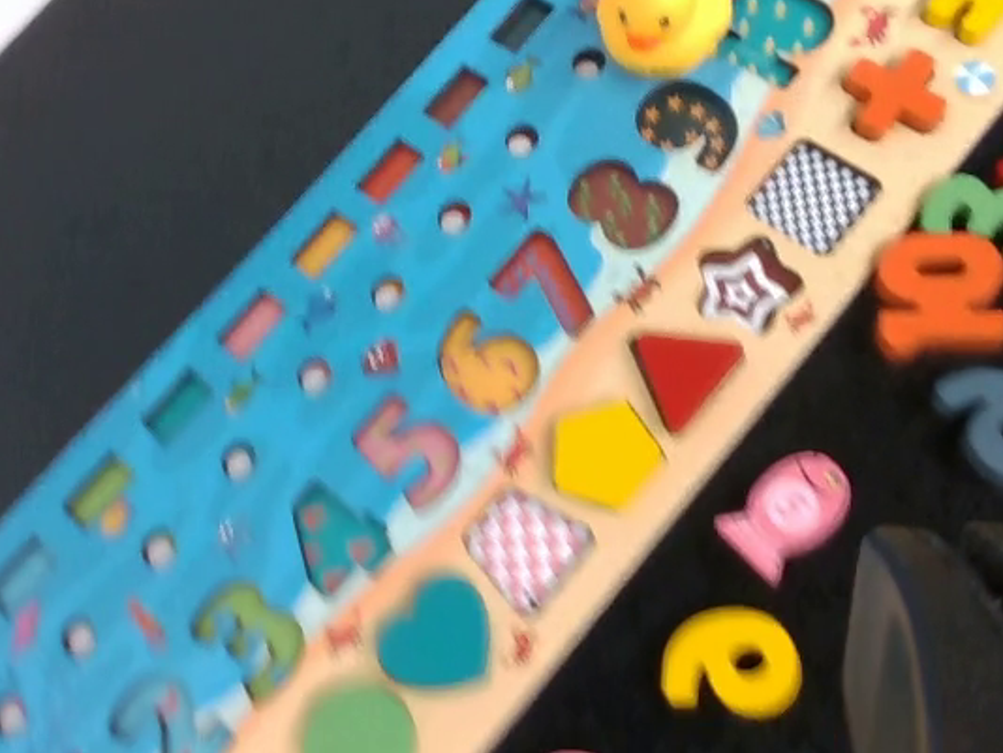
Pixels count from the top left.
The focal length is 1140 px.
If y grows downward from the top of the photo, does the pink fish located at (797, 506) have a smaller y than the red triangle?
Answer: no
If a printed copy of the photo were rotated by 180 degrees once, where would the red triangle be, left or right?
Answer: left
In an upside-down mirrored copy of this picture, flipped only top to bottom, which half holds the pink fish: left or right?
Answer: right
